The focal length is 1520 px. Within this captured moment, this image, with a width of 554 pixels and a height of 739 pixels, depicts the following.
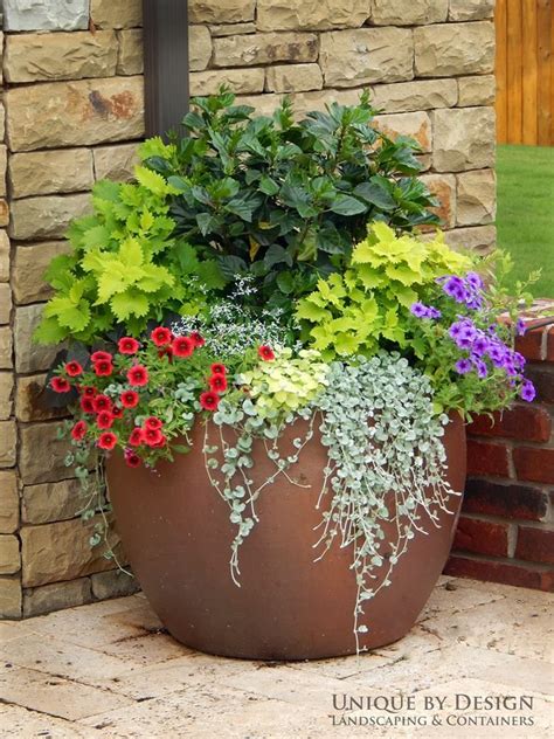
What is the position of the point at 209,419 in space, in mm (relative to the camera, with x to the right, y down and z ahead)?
(-153, 113, 3451)

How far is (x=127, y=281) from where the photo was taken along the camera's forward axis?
3.58 meters

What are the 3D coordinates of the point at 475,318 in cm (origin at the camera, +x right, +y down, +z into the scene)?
(48, -12, 366)

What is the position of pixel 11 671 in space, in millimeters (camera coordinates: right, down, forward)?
(-618, 702, 3531)

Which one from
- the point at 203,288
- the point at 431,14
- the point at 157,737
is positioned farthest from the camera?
the point at 431,14

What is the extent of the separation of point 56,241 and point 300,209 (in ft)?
2.29

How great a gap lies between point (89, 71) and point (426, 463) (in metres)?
1.31

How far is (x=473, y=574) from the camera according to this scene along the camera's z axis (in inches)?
168

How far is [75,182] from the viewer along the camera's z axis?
3881mm

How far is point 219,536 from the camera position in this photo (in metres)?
3.46

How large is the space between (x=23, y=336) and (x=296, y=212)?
2.51 ft

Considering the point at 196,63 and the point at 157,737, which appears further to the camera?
the point at 196,63

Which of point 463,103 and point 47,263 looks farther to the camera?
point 463,103

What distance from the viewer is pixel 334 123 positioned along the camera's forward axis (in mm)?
3734

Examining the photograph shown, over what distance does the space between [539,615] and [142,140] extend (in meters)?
1.61

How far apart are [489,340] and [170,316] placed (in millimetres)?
771

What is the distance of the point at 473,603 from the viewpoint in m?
4.02

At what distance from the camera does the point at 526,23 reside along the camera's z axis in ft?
20.9

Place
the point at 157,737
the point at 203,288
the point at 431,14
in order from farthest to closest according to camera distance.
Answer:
the point at 431,14 > the point at 203,288 > the point at 157,737

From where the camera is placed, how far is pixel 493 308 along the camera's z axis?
376 cm

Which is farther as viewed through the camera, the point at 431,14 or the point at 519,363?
the point at 431,14

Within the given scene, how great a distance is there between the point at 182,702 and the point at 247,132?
4.52 feet

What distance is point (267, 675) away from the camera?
3492mm
